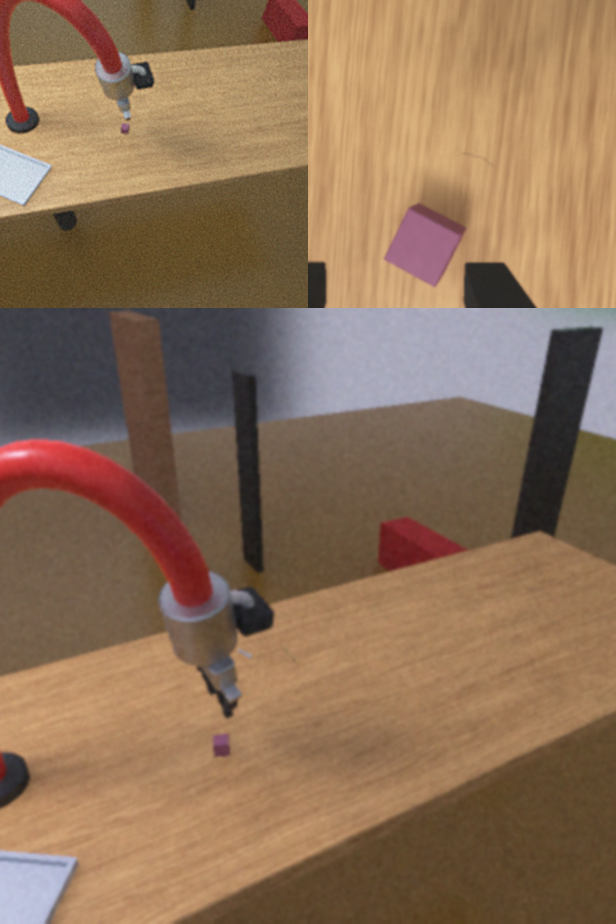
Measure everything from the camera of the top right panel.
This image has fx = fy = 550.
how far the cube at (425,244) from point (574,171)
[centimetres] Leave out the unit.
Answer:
6.4
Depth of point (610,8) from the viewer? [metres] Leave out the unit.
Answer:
0.215
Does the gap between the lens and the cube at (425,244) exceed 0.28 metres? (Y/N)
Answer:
N
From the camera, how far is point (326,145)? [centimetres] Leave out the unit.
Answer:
22.6
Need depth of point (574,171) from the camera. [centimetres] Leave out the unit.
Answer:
21.6
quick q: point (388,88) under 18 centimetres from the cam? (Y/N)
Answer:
N
